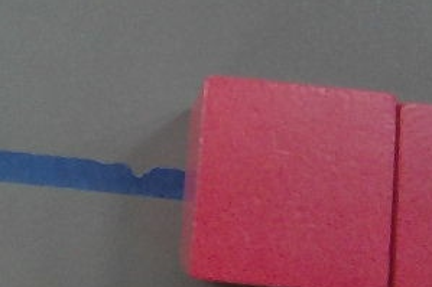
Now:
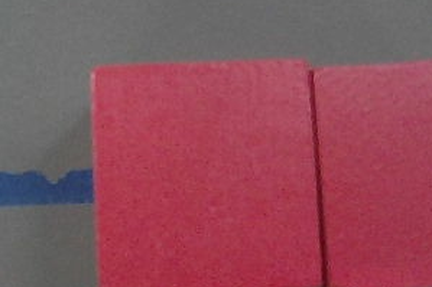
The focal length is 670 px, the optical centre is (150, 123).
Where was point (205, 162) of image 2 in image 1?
[296, 171]
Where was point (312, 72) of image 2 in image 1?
[400, 106]
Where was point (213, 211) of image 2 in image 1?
[298, 215]
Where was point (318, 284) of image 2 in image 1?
out of view
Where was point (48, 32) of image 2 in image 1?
[150, 41]
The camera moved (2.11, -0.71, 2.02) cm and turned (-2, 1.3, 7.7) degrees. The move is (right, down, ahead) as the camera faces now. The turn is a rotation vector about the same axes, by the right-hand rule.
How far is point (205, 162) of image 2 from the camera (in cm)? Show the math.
Match in image 1: (296, 171)
Lens distortion: small
Without the rotation = (296, 171) rotated by (2, -1.3, -7.7) degrees = (284, 129)
Parallax in x = 284 - 205 = 79 px
Pixels from centre = 284 - 150 = 134 px
Depth = (focal length * move right - pixels from centre * move ahead) / parallax = (670 * 2.11 - 134 * 2.02) / 79 = (1413.7 - 270.68) / 79 = 1143.02 / 79 = 14.5 cm
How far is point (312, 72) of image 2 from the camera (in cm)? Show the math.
Match in image 1: (400, 106)
Lens distortion: small
Without the rotation = (400, 106) rotated by (2, -1.3, -7.7) degrees = (377, 51)
Parallax in x = 377 - 312 = 65 px
Pixels from centre = 377 - 150 = 227 px
Depth = (focal length * move right - pixels from centre * move ahead) / parallax = (670 * 2.11 - 227 * 2.02) / 65 = (1413.7 - 458.54) / 65 = 955.16 / 65 = 14.7 cm
